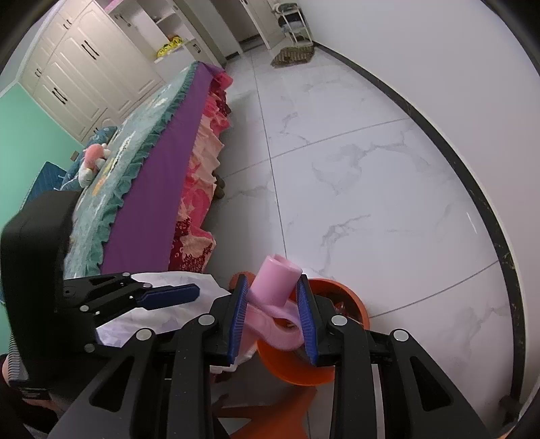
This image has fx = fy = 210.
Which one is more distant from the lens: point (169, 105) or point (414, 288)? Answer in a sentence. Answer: It's point (169, 105).
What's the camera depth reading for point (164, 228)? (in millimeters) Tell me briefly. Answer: 489 millimeters, roughly.
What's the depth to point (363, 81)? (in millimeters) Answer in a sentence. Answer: Point (363, 81) sits about 1009 millimeters away.
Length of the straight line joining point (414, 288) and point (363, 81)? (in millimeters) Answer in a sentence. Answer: It comes to 1257 millimeters.
